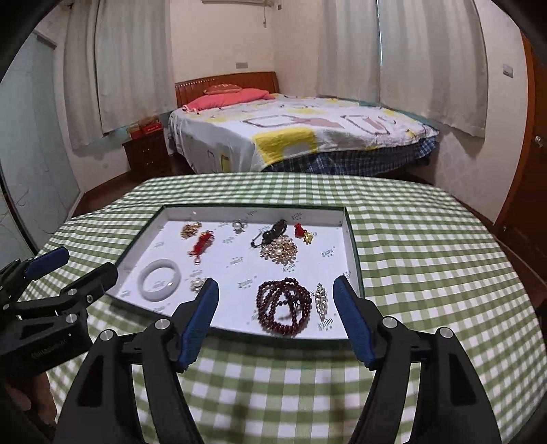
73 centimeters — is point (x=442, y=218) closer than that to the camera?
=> yes
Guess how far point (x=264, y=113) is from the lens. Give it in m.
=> ~0.95 meters
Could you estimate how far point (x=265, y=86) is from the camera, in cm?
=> ~239 centimeters
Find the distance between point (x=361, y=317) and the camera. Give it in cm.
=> ~8 centimeters
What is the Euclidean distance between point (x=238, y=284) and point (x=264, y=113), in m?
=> ~0.95 meters
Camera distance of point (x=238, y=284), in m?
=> ~0.26 meters
